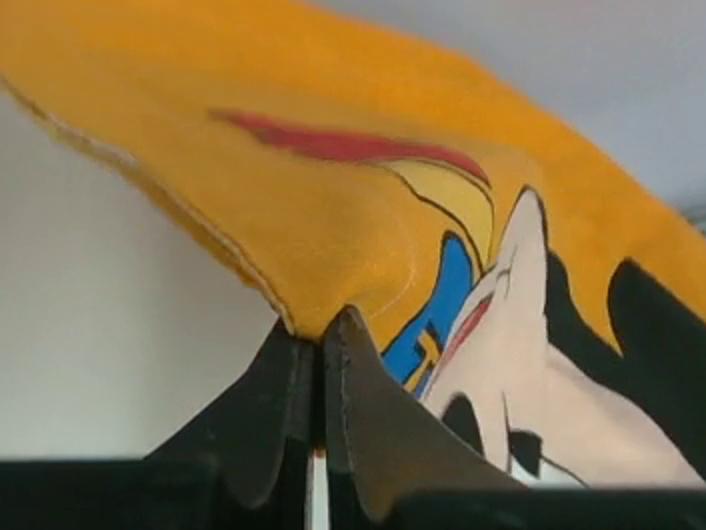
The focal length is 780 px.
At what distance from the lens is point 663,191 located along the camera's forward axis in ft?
3.288

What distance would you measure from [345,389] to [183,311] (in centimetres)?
48.7

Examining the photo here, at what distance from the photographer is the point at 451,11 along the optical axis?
2.105 feet

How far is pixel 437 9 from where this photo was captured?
2.097 feet

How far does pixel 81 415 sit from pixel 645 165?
702 millimetres

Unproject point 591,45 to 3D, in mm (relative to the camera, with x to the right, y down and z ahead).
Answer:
(207, -192, 681)

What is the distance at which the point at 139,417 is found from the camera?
21.02 inches

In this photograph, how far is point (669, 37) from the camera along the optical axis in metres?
0.666

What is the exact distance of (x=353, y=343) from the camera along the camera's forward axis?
0.395 feet

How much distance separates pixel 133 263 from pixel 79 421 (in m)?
0.115

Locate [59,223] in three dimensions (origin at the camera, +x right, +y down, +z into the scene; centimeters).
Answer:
(-20.2, -2.9, 52.6)

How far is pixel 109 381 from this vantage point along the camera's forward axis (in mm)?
525

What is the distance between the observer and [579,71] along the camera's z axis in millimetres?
727

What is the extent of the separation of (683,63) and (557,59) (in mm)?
112

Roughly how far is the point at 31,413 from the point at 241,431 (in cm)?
45.2

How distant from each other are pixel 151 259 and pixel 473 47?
1.122 feet

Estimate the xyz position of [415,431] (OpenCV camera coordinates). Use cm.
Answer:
(0.7, 1.8, 8.8)

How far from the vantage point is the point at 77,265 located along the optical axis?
1.731 ft
